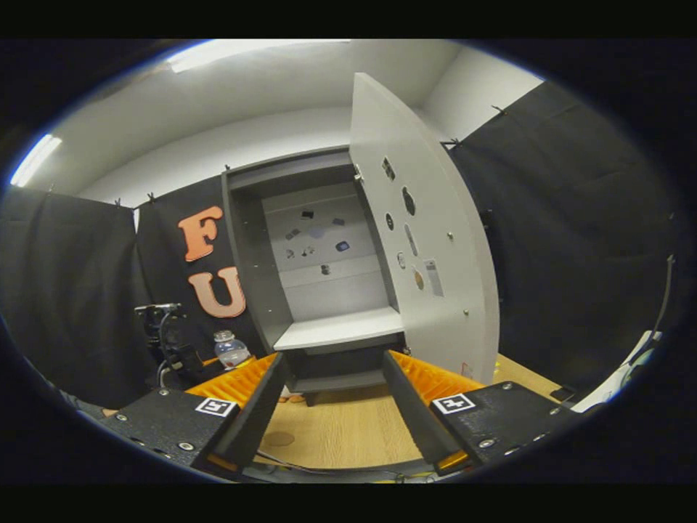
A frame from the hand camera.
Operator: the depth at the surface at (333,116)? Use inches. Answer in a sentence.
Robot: Relative to the camera, the surface at (333,116) sits at a depth of 70.2 inches.
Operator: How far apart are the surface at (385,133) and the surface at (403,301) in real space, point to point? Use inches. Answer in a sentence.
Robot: A string stretched from the surface at (385,133) to the surface at (403,301) would measure 16.2 inches.
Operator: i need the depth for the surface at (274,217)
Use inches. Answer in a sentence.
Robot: The distance from the camera to the surface at (274,217) is 35.1 inches.
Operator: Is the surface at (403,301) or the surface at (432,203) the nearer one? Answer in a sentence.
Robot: Between the surface at (403,301) and the surface at (432,203), the one closer to the camera is the surface at (432,203).
